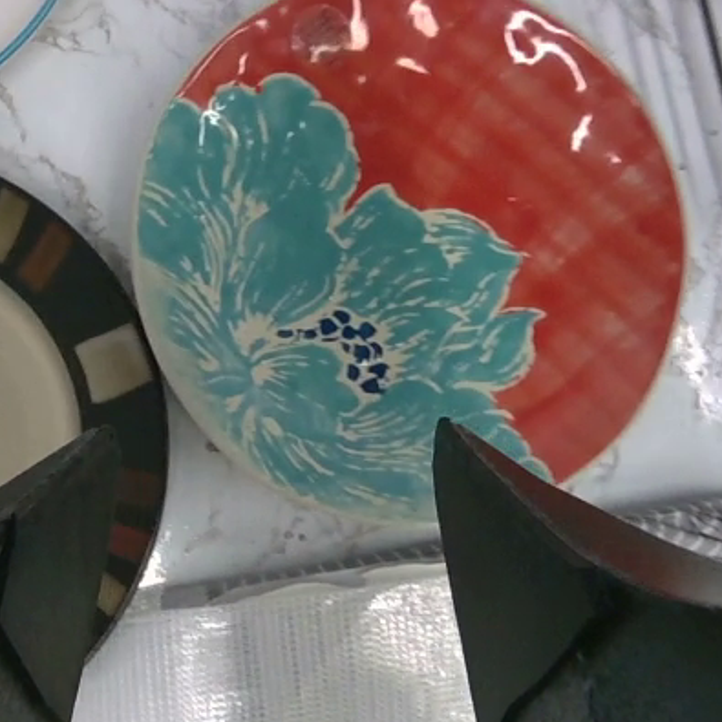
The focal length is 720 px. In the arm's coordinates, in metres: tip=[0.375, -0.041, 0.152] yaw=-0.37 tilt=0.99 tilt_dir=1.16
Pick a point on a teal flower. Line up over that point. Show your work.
Teal flower: pixel (320, 328)
Spot straight below the gripper: (255, 439)
Offset right in the picture: about 0.025 m
Offset up in the picture: about 0.043 m
Picture right, in the arm's axes = (cos(yaw), sin(yaw)) = (cos(-0.37), sin(-0.37)) = (0.932, -0.362)
Picture up, in the arm's axes = (-sin(yaw), cos(yaw)) = (0.362, 0.932)
Move = offset right * picture right + offset up * picture up = 0.025 * (0.932, -0.362) + 0.043 * (0.362, 0.932) = (0.039, 0.031) m
New position = tip + move = (0.375, -0.041) + (0.039, 0.031) = (0.414, -0.010) m
Distance to move = sqrt(0.039^2 + 0.031^2) = 0.050 m
Lined up before moving (within 0.02 m)? 0.050 >= 0.02, so no
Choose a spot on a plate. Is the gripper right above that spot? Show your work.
Plate: pixel (410, 222)
Spot straight below the gripper: (255, 439)
Offset right in the picture: about 0.062 m
Offset up in the picture: about 0.086 m
Picture right, in the arm's axes = (cos(yaw), sin(yaw)) = (cos(-0.37), sin(-0.37)) = (0.932, -0.362)
Picture up, in the arm's axes = (-sin(yaw), cos(yaw)) = (0.362, 0.932)
Move = offset right * picture right + offset up * picture up = 0.062 * (0.932, -0.362) + 0.086 * (0.362, 0.932) = (0.089, 0.058) m
New position = tip + move = (0.375, -0.041) + (0.089, 0.058) = (0.464, 0.017) m
Distance to move = sqrt(0.089^2 + 0.058^2) = 0.106 m
Lined up (within 0.02 m)? 0.106 >= 0.02, so no
